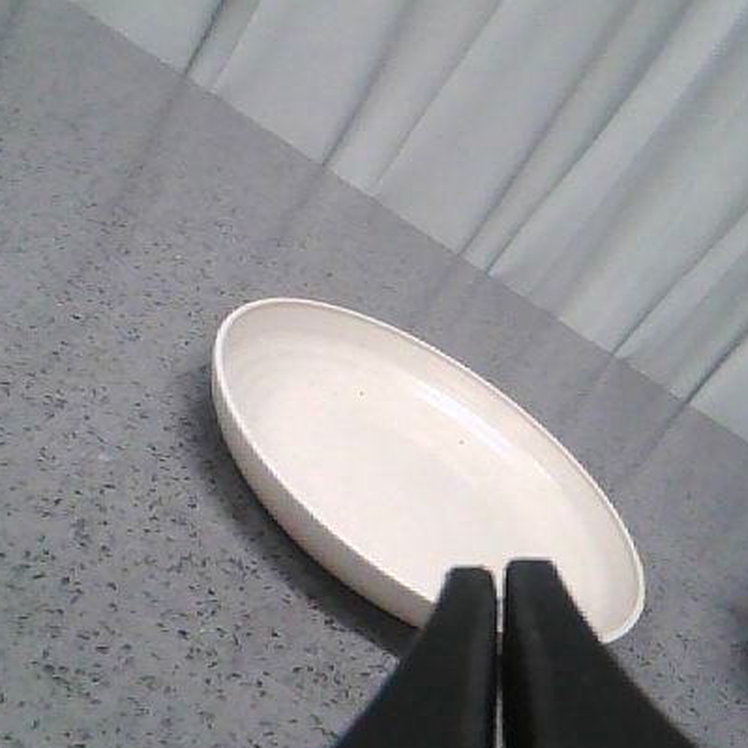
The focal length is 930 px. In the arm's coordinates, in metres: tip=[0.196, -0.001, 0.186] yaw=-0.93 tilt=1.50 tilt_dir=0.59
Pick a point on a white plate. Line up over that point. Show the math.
White plate: at (398, 467)
Where the gripper would land: below the picture
Gap right in the picture ~ 0.037 m
Gap up in the picture ~ 0.241 m
Picture right, in the arm's axes = (cos(yaw), sin(yaw)) = (cos(-0.93), sin(-0.93)) = (0.598, -0.802)
Picture up, in the arm's axes = (-sin(yaw), cos(yaw)) = (0.802, 0.598)
Move = gap right * picture right + gap up * picture up = 0.037 * (0.598, -0.802) + 0.241 * (0.802, 0.598) = (0.215, 0.114) m
Target = tip + move = (0.196, -0.001) + (0.215, 0.114) = (0.411, 0.113) m
Distance to move = sqrt(0.215**2 + 0.114**2) = 0.243 m
Lined up to begin with (within 0.02 m)? 0.243 >= 0.02, so no
